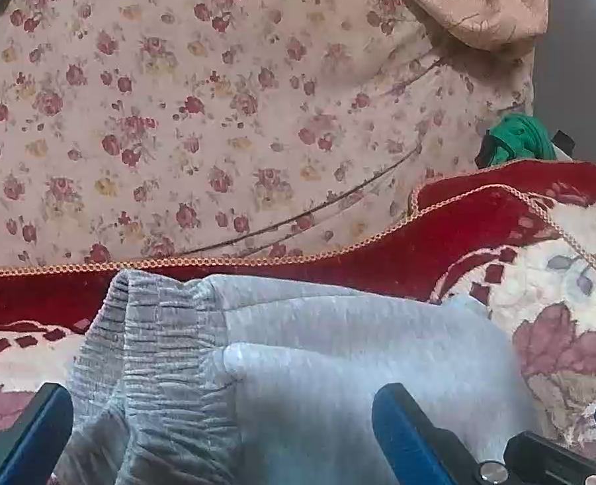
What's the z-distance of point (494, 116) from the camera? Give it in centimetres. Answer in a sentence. I'd say 65.0 cm.
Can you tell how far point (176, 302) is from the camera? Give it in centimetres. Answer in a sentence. Point (176, 302) sits about 17.9 cm away.
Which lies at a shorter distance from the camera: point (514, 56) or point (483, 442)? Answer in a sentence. Point (483, 442) is in front.
